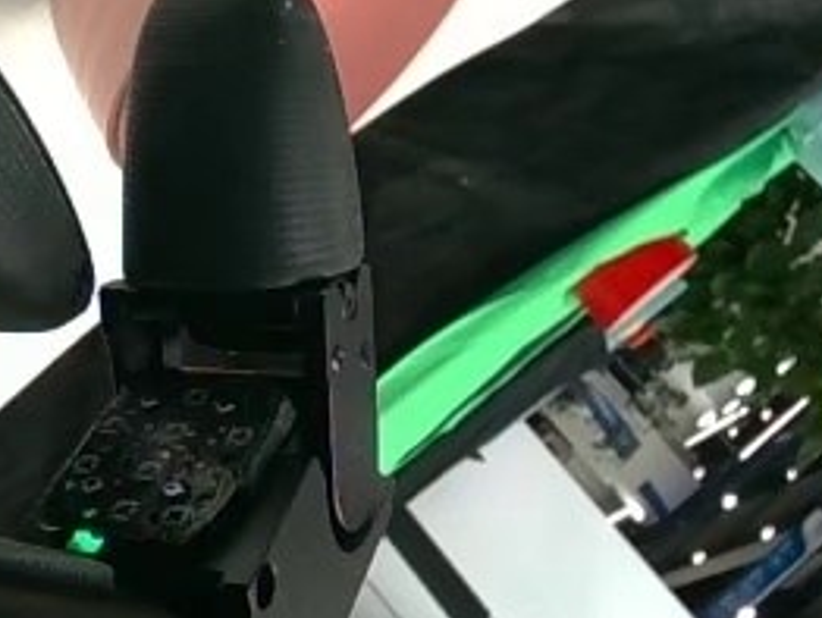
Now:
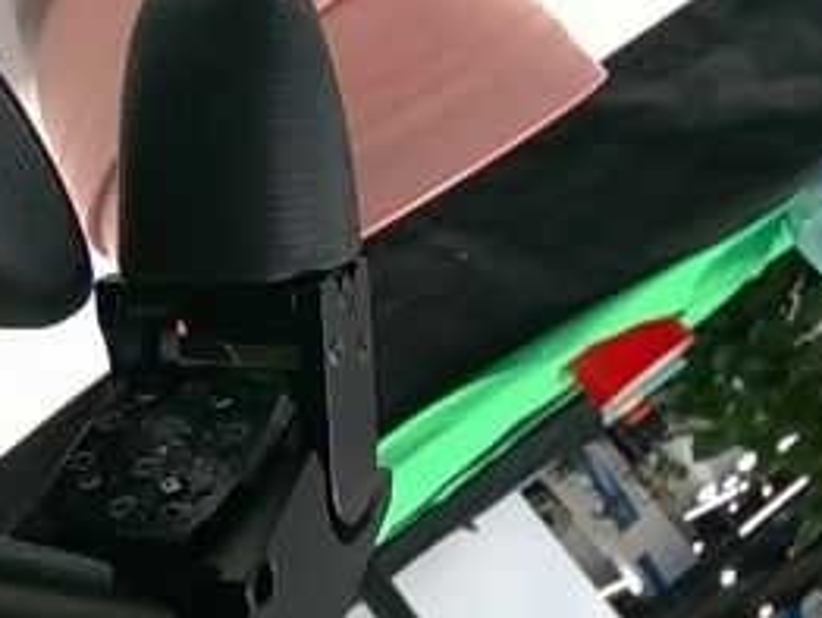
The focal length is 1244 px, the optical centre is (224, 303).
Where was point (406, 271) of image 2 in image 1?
[410, 198]
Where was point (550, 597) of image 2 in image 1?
[558, 524]
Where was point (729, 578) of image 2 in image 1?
[731, 502]
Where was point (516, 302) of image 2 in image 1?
[519, 226]
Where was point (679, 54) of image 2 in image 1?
out of view
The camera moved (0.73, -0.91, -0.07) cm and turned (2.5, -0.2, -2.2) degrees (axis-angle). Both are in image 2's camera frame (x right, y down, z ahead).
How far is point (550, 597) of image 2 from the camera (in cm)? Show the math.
Match in image 1: (558, 524)
Lens distortion: small
Corrected for the turn = (558, 524) rotated by (-2.5, 0.2, 2.2) degrees = (556, 594)
Parallax in x = 556 − 550 = 6 px, too small to triangulate
Depth ≈ 194.7 cm
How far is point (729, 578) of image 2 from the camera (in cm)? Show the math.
Match in image 1: (731, 502)
Lens distortion: small
Corrected for the turn = (731, 502) rotated by (-2.5, 0.2, 2.2) degrees = (731, 578)
Parallax in x = 731 − 729 = 2 px, too small to triangulate
Depth ≈ 472.3 cm
